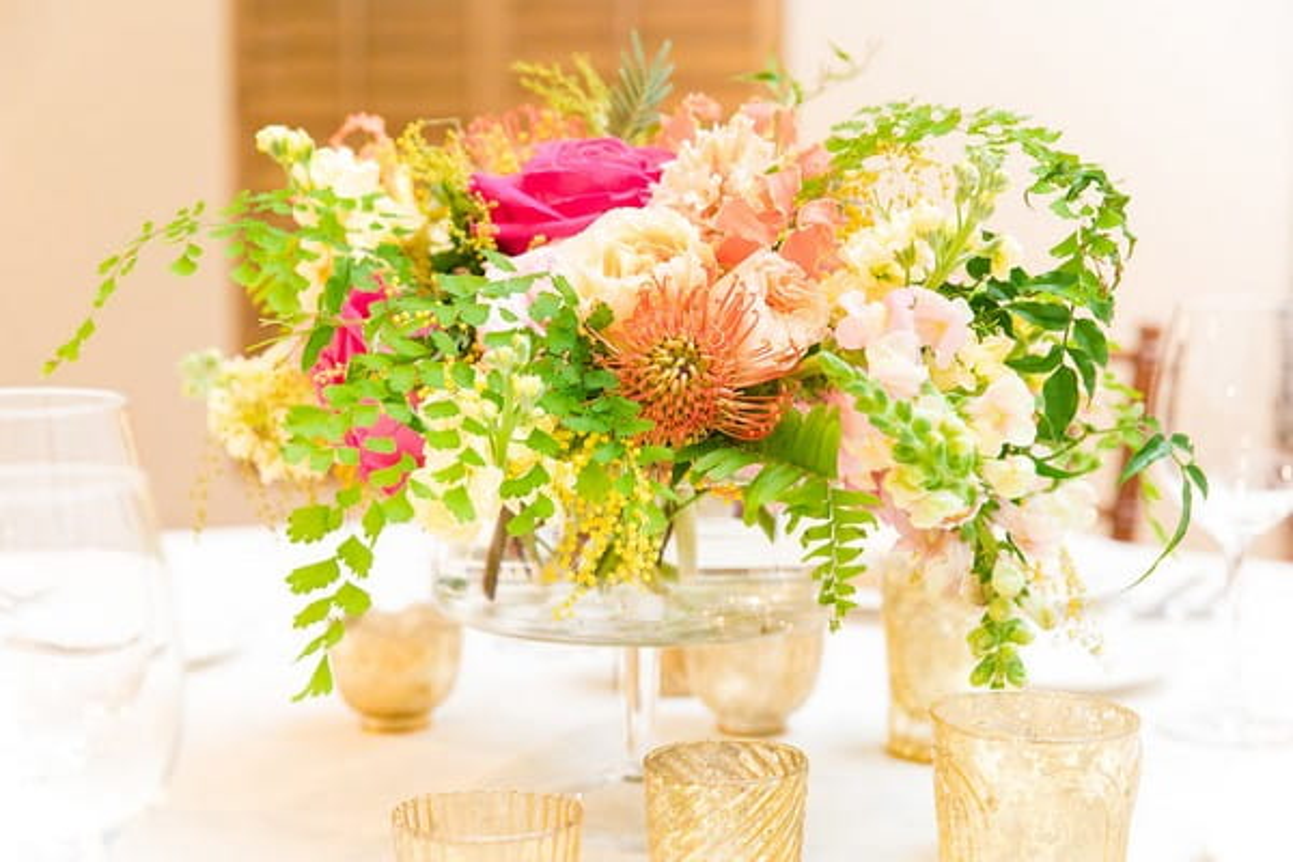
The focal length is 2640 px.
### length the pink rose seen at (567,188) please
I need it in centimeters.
8.6 centimeters

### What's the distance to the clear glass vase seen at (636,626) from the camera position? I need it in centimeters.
122.8 centimeters

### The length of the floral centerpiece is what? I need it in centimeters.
47.0 centimeters

